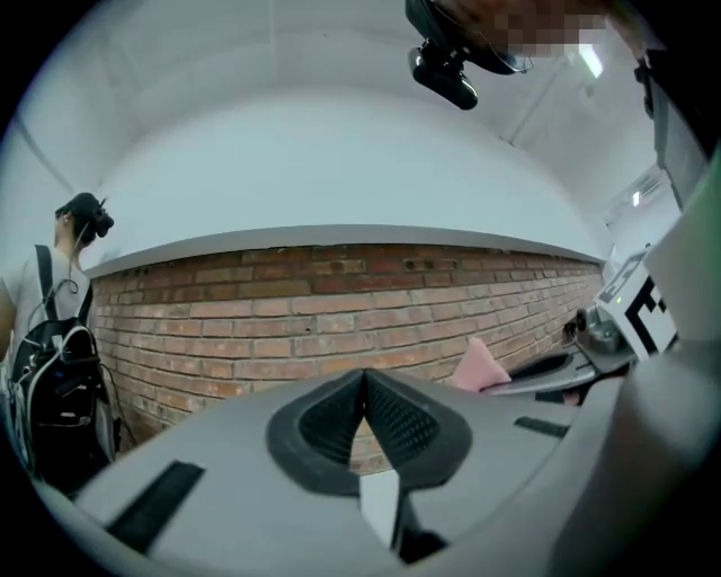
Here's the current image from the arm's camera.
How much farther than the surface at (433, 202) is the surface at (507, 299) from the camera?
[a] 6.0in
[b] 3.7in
[b] 3.7in
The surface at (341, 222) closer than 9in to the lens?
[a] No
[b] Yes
[a] No
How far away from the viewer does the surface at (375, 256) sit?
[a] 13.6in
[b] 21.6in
[b] 21.6in
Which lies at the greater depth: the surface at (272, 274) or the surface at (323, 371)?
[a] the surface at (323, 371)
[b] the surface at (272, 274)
[b] the surface at (272, 274)
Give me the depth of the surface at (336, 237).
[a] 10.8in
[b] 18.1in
[b] 18.1in
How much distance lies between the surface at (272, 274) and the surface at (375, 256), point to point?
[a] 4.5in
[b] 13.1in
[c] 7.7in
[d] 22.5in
[b] 13.1in
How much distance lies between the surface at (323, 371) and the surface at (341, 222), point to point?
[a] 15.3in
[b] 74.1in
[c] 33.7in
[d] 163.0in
[a] 15.3in
